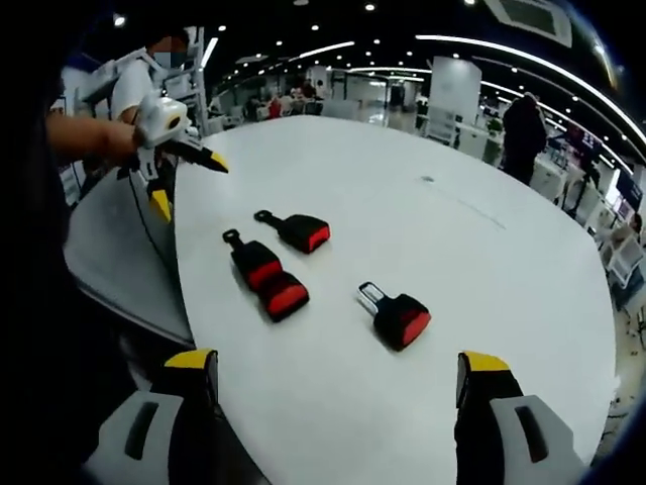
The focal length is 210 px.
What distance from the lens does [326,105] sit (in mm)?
1784

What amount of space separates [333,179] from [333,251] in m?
0.264

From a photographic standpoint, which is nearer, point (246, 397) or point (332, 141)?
point (246, 397)

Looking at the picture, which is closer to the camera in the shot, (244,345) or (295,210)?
(244,345)

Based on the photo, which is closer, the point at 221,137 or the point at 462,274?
the point at 462,274

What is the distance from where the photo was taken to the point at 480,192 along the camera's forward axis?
508 mm

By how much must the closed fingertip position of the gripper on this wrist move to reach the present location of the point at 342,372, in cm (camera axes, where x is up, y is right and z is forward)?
(-5.9, 0.8, 6.2)

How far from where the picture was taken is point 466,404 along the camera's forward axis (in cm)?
6.1

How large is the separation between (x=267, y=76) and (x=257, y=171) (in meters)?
5.555

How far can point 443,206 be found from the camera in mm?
427

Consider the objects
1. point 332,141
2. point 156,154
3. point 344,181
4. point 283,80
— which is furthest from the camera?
point 283,80

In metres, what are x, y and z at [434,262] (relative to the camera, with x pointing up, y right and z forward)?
(-0.018, 0.159, 0.298)

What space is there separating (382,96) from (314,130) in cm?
442.9

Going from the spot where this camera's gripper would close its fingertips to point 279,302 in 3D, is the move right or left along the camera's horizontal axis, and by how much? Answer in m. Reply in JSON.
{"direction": "left", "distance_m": 0.058}

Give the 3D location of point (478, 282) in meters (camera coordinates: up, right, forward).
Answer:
(-0.048, 0.225, 0.265)

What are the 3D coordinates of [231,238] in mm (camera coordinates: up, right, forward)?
(19, -164, 331)

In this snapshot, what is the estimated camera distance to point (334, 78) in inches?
163.09

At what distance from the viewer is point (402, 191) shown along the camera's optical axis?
472 millimetres

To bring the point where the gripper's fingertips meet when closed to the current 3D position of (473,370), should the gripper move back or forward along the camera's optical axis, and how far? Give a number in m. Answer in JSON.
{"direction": "back", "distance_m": 0.054}

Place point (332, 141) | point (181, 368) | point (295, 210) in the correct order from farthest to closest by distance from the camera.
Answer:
point (332, 141) > point (295, 210) > point (181, 368)

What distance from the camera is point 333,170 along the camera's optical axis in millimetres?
566

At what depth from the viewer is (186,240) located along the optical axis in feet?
1.123

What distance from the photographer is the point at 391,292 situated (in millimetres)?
260

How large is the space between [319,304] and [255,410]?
143 mm

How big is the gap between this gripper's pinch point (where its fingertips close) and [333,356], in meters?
0.088

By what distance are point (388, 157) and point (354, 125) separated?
2.269 feet

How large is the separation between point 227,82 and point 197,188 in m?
5.459
